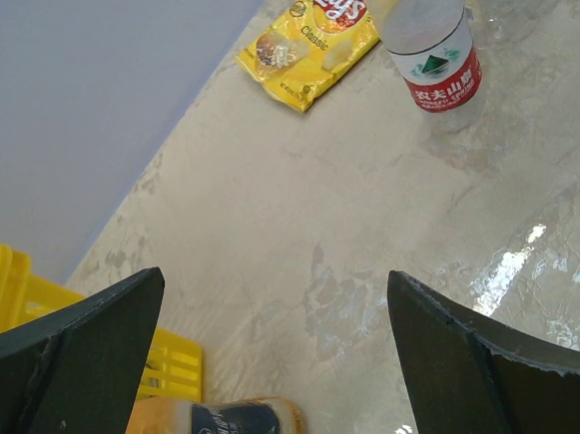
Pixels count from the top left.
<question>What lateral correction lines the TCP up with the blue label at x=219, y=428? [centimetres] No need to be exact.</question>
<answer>Left by 4 centimetres</answer>
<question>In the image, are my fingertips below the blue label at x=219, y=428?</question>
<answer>No</answer>
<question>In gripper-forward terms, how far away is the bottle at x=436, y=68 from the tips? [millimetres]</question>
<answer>213 millimetres</answer>
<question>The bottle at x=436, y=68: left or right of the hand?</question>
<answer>Right</answer>
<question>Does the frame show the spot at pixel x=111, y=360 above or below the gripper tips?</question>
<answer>Below</answer>
